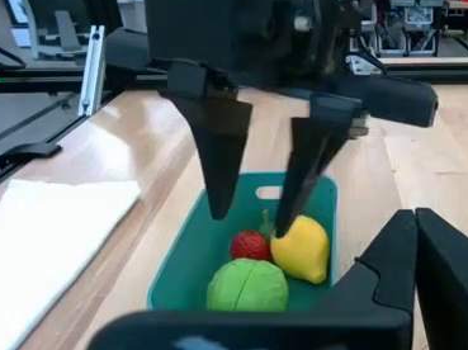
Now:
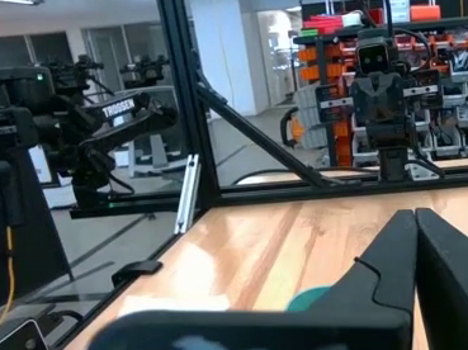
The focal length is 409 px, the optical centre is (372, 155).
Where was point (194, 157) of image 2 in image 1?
[99, 29]
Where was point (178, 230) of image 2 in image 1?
[82, 112]
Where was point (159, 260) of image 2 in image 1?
[57, 143]
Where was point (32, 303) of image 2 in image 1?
out of view
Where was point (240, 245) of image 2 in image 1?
[158, 130]
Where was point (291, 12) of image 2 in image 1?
out of view
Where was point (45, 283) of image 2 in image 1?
out of view
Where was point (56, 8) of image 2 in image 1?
out of view
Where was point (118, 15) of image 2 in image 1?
out of view
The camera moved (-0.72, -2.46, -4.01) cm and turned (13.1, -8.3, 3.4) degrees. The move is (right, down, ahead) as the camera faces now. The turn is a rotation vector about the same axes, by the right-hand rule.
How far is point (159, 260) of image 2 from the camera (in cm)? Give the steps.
In image 1: (57, 143)
Lens distortion: too large to triangulate
Depth ≈ 60.1 cm
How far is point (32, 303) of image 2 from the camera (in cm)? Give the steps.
In image 1: out of view, so can't triangulate
Depth ≈ 220.5 cm
